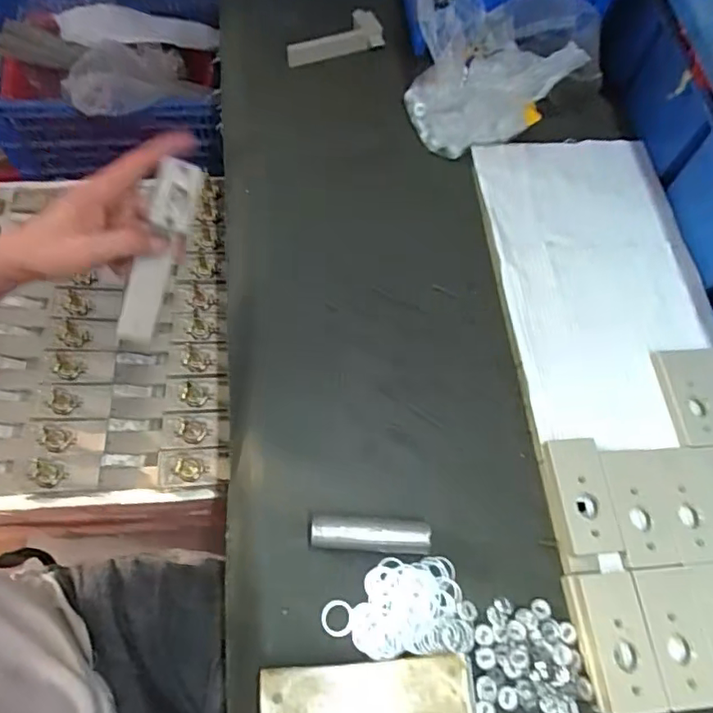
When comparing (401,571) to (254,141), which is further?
(254,141)

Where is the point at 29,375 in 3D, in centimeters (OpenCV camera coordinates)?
(-44.1, 2.6, 75.1)

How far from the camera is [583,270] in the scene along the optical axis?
57.7cm

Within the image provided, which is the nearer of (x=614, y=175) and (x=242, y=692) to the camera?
(x=242, y=692)

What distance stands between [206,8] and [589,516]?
114.1 cm

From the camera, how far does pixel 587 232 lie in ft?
1.952

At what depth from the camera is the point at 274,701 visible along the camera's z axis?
38.5 cm

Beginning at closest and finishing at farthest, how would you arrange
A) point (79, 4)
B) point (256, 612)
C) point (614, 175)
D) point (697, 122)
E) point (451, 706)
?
point (451, 706) < point (256, 612) < point (697, 122) < point (614, 175) < point (79, 4)

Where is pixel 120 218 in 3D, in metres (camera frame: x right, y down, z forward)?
(-0.190, -0.111, 0.445)

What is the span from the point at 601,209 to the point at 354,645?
19.76 inches

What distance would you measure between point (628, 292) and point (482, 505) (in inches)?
10.81

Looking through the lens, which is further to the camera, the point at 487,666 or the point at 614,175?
the point at 614,175

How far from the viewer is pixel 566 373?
1.712 feet

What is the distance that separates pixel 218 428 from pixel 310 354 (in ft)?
0.731

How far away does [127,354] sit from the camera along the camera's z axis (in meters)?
0.760

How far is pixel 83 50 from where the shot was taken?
102.0 centimetres

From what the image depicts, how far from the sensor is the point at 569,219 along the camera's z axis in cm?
60.1

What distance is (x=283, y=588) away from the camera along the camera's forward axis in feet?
1.430

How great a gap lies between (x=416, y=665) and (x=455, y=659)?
3.0cm

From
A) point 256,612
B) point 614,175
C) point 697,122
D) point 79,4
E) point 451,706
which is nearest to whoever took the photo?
point 451,706

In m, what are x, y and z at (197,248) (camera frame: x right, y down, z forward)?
(-0.228, -0.155, 0.793)

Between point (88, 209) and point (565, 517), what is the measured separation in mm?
465

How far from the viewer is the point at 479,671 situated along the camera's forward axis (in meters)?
0.415
